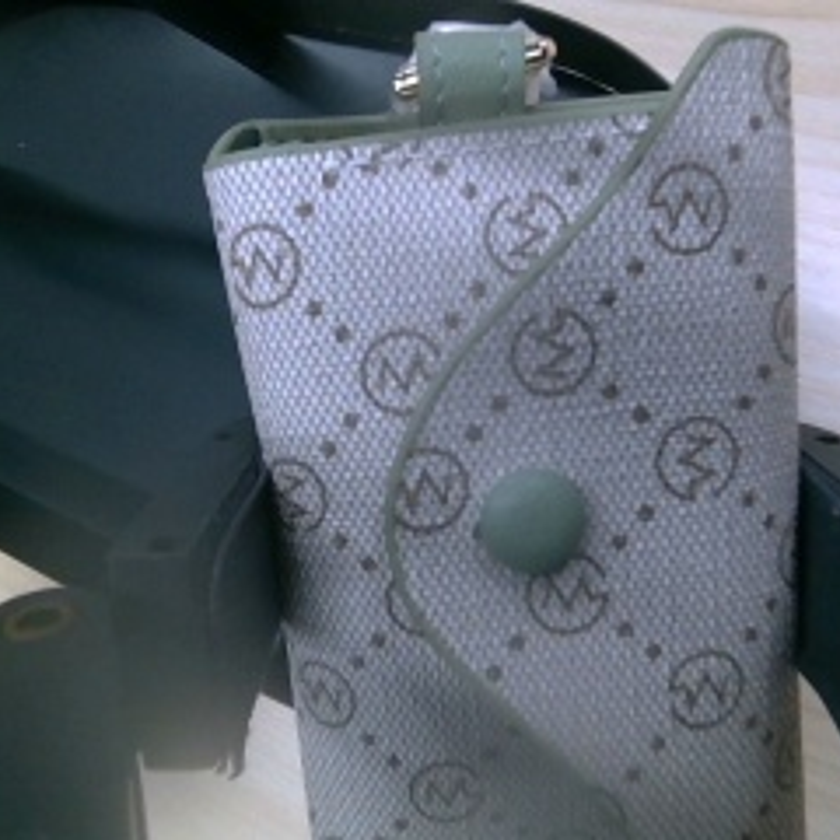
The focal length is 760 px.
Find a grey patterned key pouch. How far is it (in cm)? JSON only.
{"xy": [509, 264], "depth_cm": 7.0}
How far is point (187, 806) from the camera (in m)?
0.211
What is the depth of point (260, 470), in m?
0.083
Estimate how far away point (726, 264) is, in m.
0.069
